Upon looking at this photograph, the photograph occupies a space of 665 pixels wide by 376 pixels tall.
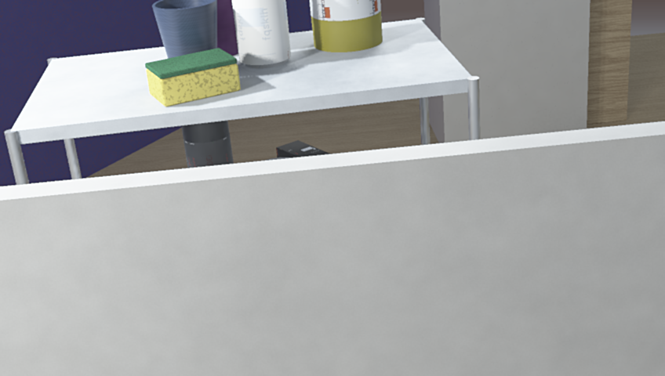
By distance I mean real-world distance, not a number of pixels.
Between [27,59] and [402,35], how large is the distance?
120.87 inches

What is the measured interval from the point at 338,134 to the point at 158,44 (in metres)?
0.983

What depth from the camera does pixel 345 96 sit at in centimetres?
102.4

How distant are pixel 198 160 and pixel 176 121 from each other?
0.248 meters

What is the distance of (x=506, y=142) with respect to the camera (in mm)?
543

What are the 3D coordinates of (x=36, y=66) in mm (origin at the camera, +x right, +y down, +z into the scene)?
(-1248, -511, 3997)

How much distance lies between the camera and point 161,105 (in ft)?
3.393

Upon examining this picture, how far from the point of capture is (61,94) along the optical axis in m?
1.104

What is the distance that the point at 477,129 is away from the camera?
1051 millimetres

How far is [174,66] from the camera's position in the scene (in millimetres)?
1035

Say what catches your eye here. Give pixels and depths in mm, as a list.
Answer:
- cup (187, 26): 1078 mm

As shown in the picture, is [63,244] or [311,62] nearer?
[63,244]

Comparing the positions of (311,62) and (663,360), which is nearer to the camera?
(663,360)

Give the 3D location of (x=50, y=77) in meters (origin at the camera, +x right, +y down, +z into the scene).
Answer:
(-0.350, -0.138, 1.176)

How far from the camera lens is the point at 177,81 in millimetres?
1021

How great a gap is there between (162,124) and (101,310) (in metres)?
0.478

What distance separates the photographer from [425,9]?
4374mm

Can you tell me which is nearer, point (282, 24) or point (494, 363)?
point (494, 363)
